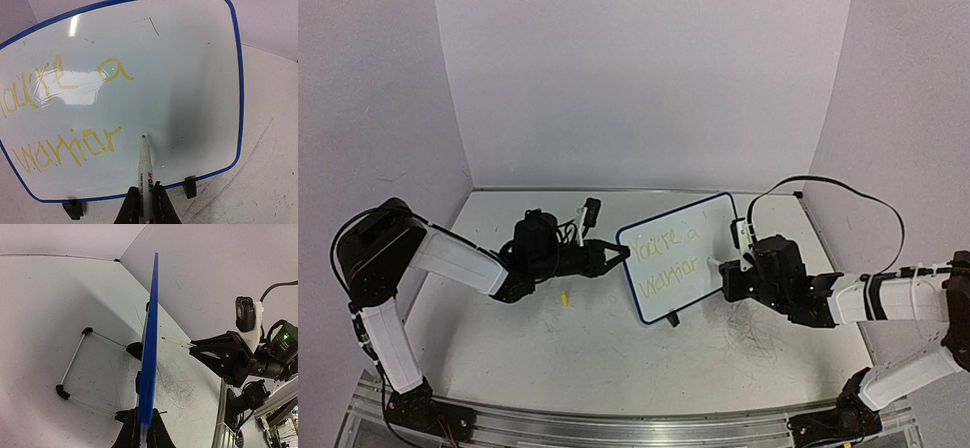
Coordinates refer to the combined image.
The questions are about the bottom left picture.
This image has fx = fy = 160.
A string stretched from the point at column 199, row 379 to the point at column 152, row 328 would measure 459 millimeters.
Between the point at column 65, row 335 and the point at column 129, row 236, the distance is 569 millimeters.
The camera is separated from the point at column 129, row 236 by 626 millimeters.
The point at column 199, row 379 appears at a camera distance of 484 millimeters.
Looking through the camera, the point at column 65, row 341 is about 263 millimeters away.
